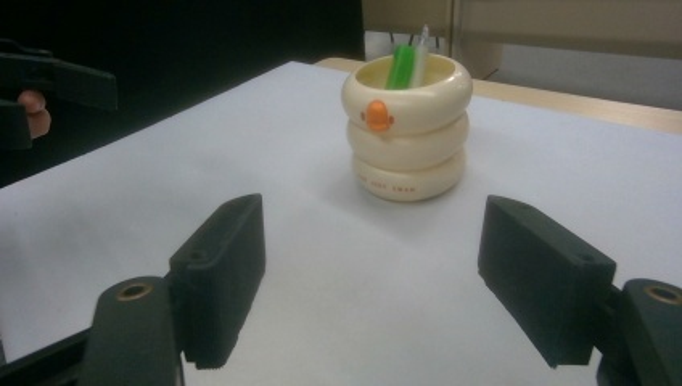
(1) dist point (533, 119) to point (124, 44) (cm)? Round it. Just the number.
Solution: 58
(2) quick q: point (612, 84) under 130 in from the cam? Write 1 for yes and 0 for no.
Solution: 1
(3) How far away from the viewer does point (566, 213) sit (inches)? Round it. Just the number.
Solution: 11
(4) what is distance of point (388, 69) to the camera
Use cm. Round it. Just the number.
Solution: 31
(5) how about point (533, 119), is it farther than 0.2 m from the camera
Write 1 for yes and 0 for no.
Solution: 1
